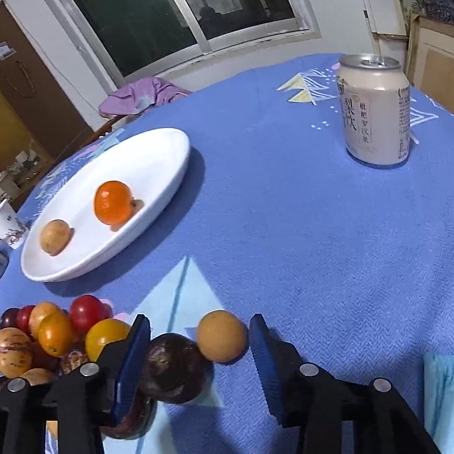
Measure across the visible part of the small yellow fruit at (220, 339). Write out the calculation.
True span ≈ 3.1 cm
Edge pixels: (220, 309), (220, 364)
Span in the image = 364 − 309 = 55 px
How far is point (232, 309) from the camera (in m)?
0.162
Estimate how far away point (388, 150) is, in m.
0.157
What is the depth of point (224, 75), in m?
1.070
